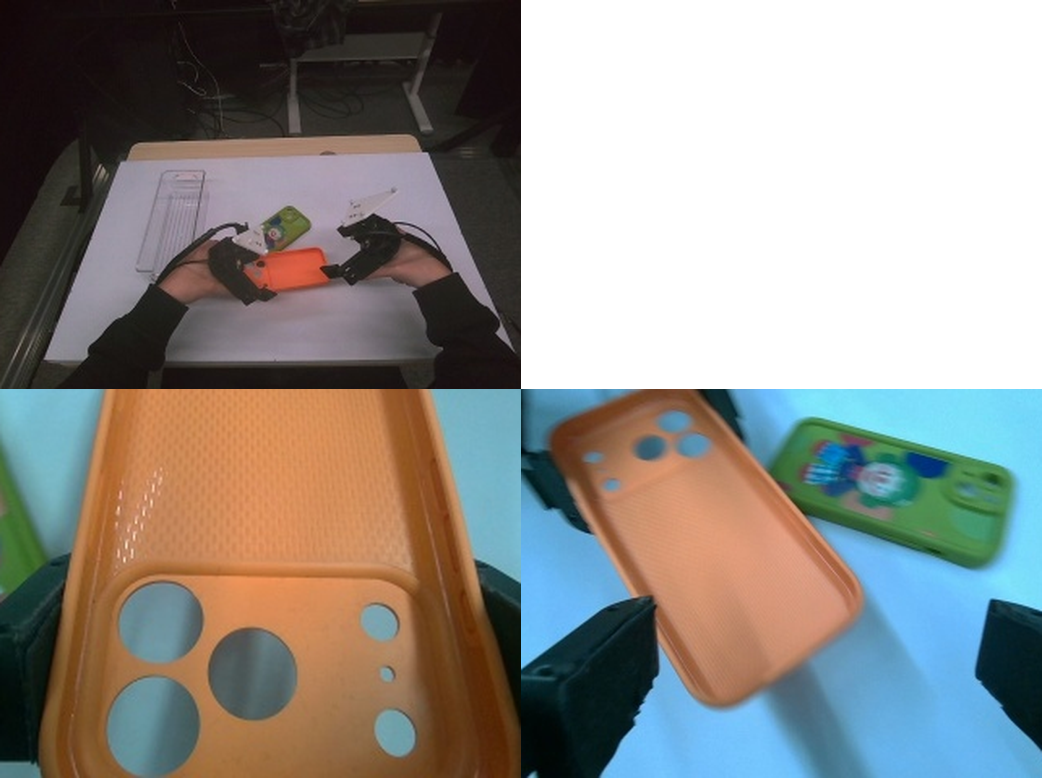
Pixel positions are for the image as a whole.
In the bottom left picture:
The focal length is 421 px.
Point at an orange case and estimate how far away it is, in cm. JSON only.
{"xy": [259, 490], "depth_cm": 8.9}
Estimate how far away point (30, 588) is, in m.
0.073
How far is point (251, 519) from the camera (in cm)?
8.6
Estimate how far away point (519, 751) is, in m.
0.063
